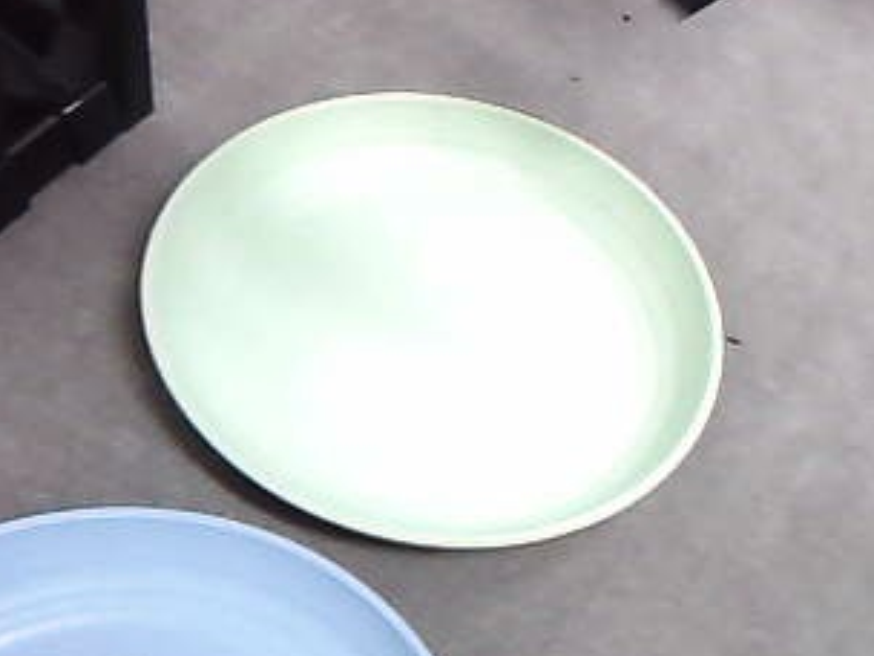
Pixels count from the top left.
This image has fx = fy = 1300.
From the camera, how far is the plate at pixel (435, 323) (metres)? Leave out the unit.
0.474
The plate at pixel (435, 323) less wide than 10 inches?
Yes
